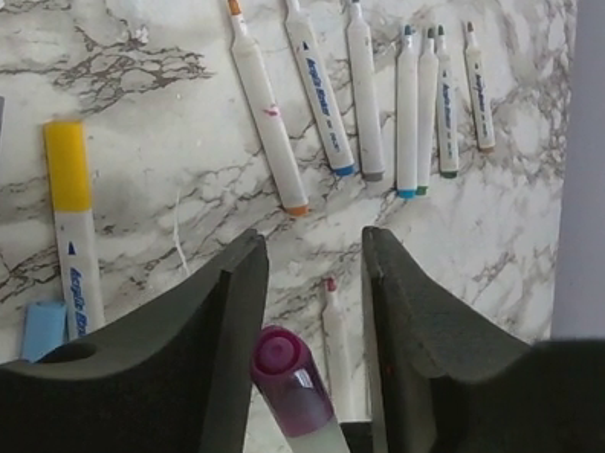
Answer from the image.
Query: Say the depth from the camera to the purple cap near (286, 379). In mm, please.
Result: approx. 117 millimetres
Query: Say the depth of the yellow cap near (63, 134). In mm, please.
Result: approx. 201 millimetres
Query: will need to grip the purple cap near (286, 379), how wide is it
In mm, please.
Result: approx. 12 millimetres
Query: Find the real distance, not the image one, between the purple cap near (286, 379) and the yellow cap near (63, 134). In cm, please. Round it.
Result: approx. 13 centimetres
